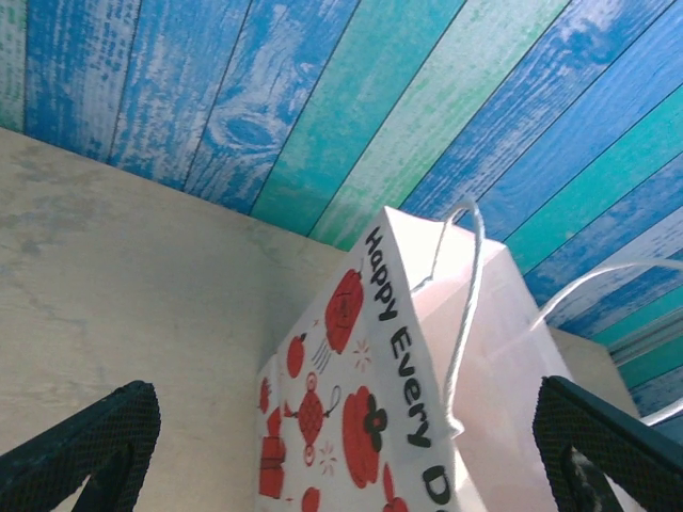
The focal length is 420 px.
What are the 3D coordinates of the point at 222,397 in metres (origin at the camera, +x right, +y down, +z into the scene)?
(-0.120, 0.139, 0.410)

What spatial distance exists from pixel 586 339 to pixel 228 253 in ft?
2.48

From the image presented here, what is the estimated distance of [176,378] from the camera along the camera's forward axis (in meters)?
0.40

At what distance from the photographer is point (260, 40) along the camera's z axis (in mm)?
440

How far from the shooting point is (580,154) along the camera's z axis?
0.56 meters

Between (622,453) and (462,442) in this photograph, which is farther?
(462,442)

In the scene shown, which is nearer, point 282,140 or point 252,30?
point 252,30

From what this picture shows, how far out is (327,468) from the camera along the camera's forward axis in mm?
274

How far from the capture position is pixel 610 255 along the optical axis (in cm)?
70.3

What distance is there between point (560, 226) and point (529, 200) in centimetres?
8.6

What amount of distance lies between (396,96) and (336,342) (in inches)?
12.83

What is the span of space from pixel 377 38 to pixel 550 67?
0.20m

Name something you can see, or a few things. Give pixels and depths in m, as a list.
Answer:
- bag [374,405]: 0.239 m

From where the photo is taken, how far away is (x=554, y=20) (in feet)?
1.44

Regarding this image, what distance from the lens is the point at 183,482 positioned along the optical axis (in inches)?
13.71

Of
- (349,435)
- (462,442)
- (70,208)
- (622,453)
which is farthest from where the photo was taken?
(70,208)

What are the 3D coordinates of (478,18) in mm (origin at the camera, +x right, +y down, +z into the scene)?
(142, -250, 434)

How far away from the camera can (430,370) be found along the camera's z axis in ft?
0.66
